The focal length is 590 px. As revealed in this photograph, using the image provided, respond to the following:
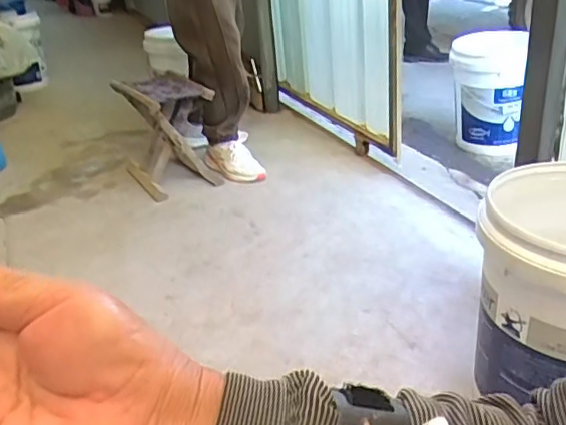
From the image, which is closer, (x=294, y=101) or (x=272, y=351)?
(x=272, y=351)

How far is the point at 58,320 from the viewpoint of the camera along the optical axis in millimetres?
232

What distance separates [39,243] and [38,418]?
148.8 cm

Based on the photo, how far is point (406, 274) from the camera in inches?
52.99

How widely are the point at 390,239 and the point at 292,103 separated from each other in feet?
3.56

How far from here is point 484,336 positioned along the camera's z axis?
0.90 meters

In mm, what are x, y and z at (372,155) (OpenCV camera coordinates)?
(286, -181, 1890)

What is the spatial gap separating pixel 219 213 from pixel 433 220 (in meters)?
0.58

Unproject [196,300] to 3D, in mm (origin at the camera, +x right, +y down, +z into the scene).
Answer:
(-180, 184, 1253)

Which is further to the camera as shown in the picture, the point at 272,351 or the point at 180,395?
the point at 272,351

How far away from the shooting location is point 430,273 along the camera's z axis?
4.466 ft

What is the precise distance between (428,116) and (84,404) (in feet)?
7.84

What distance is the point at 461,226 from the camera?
1.54 m

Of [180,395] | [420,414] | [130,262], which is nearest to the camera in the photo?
[180,395]

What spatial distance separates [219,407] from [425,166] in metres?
1.88

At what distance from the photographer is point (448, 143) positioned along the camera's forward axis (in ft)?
7.46

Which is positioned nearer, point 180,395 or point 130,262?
point 180,395

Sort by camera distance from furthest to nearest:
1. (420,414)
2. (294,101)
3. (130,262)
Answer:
1. (294,101)
2. (130,262)
3. (420,414)

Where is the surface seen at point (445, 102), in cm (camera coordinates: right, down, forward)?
(70.5, -47.7, 255.0)

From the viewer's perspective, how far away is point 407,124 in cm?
235.1

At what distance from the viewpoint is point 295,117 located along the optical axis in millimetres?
2434

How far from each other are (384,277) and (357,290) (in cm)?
8.9

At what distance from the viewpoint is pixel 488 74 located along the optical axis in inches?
80.07
